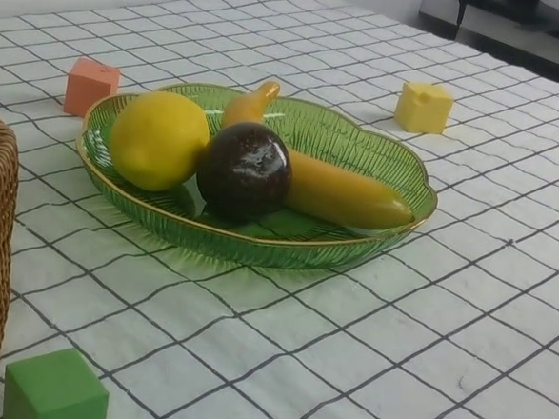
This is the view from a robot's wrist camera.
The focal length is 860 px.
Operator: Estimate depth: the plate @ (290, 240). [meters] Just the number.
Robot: 0.575
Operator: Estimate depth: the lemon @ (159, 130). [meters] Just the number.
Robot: 0.573
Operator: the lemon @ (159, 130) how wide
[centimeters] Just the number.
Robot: 6.2
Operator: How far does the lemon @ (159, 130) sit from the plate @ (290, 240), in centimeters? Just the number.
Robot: 11.4
